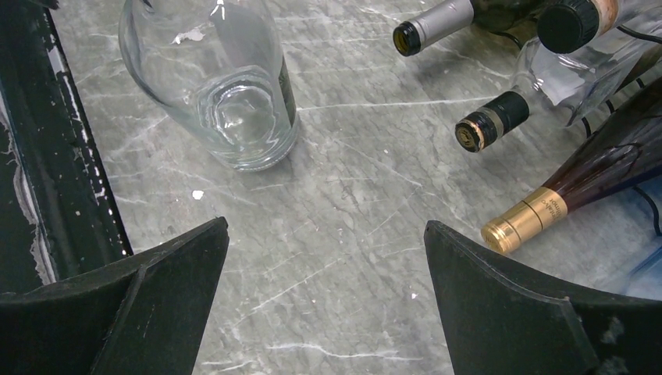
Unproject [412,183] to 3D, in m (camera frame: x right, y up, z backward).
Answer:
(0.071, 0.003, -0.320)

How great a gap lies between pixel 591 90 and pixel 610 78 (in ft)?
0.07

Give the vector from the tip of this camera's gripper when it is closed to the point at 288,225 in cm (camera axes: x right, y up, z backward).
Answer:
(-3.9, -1.7, -16.1)

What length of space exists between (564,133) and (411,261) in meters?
0.20

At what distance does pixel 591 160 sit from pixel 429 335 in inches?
7.80

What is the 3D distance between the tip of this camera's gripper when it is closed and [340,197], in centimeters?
16.8

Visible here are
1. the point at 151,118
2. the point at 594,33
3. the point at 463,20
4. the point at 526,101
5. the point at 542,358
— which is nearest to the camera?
the point at 542,358

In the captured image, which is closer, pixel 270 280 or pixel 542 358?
pixel 542 358

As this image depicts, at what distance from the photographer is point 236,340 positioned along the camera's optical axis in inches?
11.37

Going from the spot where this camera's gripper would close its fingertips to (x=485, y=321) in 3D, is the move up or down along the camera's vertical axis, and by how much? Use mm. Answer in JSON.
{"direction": "down", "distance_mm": 17}

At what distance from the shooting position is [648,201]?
0.965 feet

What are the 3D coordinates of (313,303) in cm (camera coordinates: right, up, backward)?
(-2.1, -10.3, -29.6)

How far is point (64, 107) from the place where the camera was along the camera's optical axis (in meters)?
0.33

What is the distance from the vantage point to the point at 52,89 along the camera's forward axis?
1.111 ft

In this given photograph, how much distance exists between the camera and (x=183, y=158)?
324 millimetres

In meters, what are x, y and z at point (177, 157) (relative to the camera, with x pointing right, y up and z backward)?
(-0.153, 0.027, -0.324)

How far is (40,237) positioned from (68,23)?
8.92 inches

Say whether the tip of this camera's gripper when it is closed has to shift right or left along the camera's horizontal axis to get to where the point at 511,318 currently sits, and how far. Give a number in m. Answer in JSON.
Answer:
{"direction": "right", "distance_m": 0.045}

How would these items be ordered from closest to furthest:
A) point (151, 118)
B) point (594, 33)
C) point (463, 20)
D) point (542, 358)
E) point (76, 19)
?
point (542, 358) < point (594, 33) < point (463, 20) < point (151, 118) < point (76, 19)

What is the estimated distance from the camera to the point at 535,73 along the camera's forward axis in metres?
0.27

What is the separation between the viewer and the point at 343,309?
0.29 metres

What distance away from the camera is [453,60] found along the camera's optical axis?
349mm

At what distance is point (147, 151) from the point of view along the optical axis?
1.068ft

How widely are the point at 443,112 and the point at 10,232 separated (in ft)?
1.37

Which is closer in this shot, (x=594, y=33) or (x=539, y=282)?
(x=539, y=282)

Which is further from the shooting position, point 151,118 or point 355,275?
point 151,118

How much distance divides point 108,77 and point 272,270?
25.9cm
